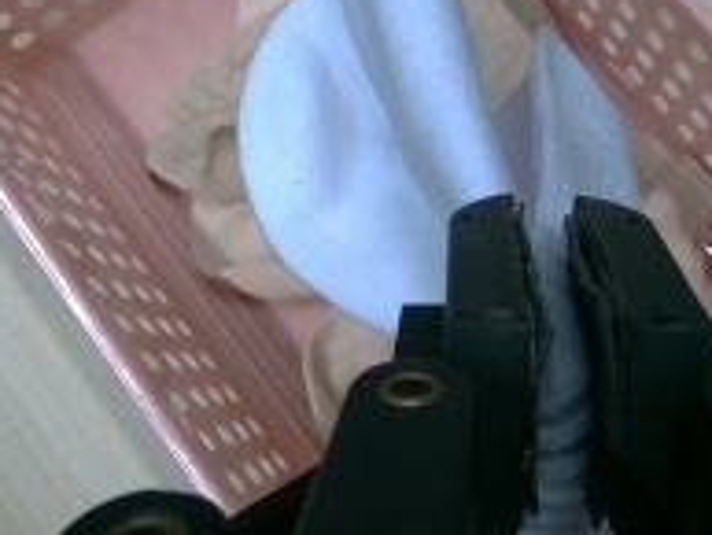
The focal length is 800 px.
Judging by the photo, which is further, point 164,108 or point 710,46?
point 164,108

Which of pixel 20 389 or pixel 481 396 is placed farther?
pixel 20 389

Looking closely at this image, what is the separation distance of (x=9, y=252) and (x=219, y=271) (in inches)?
3.60

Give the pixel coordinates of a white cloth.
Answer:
[378,123]

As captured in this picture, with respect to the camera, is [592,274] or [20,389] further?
[20,389]

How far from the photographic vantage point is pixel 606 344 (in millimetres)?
79

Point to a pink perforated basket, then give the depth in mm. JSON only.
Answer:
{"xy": [64, 193], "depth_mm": 298}

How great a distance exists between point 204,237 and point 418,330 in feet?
0.811

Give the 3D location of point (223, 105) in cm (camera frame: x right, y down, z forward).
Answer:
(-5.1, -6.5, 32.5)

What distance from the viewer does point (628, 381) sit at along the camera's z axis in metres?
0.074

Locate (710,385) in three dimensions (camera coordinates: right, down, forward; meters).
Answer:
(0.031, 0.011, 0.068)

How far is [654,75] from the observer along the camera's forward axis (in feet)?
0.920

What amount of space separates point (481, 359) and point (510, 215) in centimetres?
2.9

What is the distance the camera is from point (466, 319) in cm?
7.8

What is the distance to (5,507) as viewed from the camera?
33.2 centimetres

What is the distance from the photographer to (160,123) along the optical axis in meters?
0.341

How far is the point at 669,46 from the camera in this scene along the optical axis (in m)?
0.259

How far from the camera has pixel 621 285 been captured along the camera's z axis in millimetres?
81

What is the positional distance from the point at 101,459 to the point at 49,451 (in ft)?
0.067
